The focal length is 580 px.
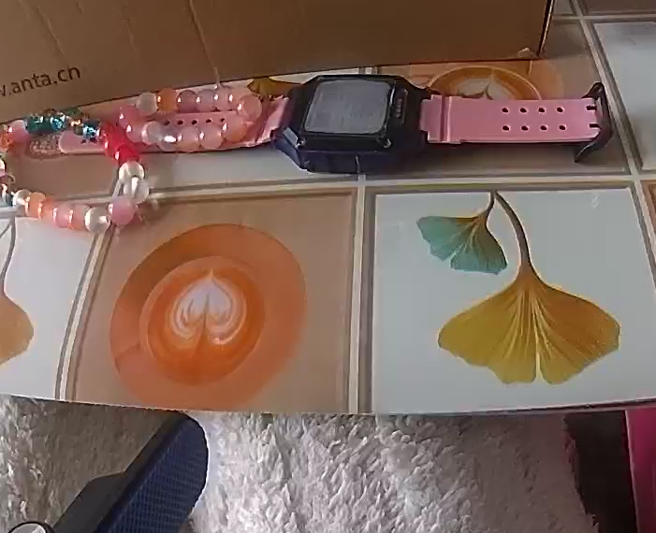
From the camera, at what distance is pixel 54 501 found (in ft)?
0.651

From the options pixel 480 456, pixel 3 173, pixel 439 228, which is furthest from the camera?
pixel 3 173

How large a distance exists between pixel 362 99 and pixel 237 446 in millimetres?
130

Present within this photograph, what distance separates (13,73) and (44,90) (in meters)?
0.019

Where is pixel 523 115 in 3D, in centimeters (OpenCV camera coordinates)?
(7.0, -5.5, 19.5)

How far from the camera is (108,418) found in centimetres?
22.5

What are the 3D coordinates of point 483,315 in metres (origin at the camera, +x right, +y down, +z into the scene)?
(0.047, 0.015, 0.170)

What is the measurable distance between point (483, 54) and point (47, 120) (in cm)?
20.4

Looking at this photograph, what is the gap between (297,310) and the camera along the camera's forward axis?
18.2 cm

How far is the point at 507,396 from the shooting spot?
6.15 inches

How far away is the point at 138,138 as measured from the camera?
22.7cm

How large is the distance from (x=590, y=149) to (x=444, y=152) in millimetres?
54

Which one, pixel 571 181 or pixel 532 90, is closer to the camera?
pixel 571 181

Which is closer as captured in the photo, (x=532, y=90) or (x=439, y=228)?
(x=439, y=228)

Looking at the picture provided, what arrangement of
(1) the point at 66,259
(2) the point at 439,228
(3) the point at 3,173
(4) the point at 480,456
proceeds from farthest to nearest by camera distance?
1. (3) the point at 3,173
2. (1) the point at 66,259
3. (2) the point at 439,228
4. (4) the point at 480,456

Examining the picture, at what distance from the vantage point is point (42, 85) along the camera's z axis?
24.5 centimetres

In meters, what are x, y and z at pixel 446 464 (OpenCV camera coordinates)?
(0.035, 0.060, 0.165)

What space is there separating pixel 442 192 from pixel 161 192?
0.354ft

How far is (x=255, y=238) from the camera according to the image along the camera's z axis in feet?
0.654

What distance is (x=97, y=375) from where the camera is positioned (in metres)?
0.181

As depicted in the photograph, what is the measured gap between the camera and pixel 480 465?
0.541 feet

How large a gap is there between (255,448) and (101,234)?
10.1cm
